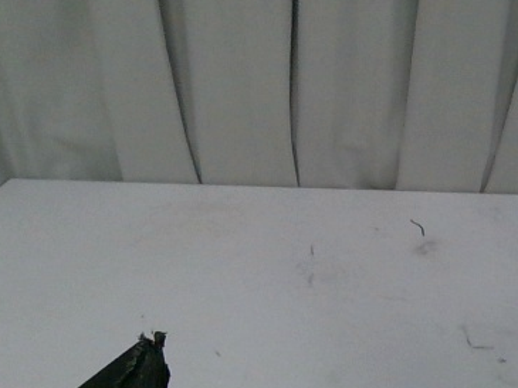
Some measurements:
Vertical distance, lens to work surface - 32.7cm.
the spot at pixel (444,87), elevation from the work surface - 14.5cm.
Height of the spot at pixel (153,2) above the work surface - 22.7cm.
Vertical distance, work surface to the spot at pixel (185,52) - 17.5cm.
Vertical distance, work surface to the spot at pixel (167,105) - 11.7cm.
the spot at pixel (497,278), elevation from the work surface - 0.0cm.
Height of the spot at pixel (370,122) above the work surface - 9.7cm.
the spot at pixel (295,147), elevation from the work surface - 6.1cm.
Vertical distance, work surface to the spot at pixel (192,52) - 17.6cm.
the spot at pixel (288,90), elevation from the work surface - 13.5cm.
